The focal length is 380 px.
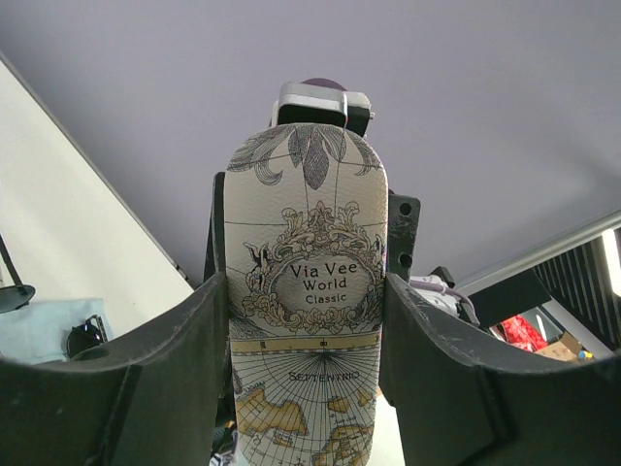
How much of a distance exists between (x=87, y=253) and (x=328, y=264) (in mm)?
502

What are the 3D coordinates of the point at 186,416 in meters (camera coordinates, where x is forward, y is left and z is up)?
(0.084, 0.028, -0.041)

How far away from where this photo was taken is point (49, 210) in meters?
0.494

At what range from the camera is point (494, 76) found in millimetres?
678

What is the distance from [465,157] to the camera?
0.748 m

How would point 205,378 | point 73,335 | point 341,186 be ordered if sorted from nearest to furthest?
point 205,378
point 341,186
point 73,335

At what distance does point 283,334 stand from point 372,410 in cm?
5.2

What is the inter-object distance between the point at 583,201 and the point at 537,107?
0.263 meters

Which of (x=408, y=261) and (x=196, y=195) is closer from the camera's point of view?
(x=408, y=261)

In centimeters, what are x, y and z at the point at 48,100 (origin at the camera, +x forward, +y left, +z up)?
(63.9, 44.5, 22.4)

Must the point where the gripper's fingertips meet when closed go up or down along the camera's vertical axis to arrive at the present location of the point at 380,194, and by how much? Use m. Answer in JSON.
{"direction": "up", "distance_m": 0.031}

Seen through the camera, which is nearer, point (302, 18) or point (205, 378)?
point (205, 378)

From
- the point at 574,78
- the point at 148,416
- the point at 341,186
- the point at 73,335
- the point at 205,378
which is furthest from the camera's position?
the point at 574,78

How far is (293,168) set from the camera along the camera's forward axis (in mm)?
128

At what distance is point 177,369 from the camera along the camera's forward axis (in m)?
0.079

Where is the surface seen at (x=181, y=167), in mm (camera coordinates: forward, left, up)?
(711, 242, 123)

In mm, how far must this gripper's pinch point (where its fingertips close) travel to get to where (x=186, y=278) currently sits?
706

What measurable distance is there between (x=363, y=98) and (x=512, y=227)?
0.748 metres

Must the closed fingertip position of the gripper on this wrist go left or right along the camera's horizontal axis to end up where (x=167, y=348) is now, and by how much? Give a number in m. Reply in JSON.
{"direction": "left", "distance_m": 0.028}

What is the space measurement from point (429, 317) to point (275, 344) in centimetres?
6.6

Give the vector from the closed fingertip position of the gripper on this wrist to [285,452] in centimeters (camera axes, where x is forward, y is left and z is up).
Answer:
(0.8, 0.9, -7.5)

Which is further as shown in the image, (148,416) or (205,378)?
(205,378)

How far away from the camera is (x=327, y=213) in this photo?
0.425ft

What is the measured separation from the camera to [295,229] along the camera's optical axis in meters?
0.130

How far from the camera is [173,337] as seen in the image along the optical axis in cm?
8.5

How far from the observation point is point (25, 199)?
46.6 centimetres

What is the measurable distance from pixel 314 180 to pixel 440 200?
713mm
